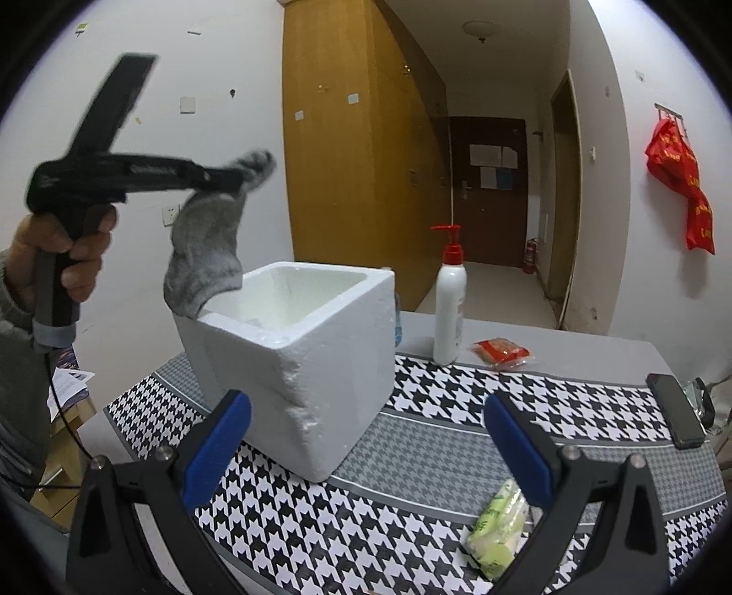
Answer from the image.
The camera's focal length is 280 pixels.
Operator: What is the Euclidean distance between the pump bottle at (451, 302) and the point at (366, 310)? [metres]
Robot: around 0.160 metres
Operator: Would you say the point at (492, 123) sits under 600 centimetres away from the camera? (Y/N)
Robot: Y
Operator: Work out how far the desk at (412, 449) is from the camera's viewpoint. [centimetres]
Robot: around 26.9 centimetres
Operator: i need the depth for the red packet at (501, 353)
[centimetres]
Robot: around 37.9 centimetres
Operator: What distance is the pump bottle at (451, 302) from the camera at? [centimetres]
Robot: around 36.2 centimetres
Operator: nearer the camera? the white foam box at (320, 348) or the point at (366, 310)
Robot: the white foam box at (320, 348)
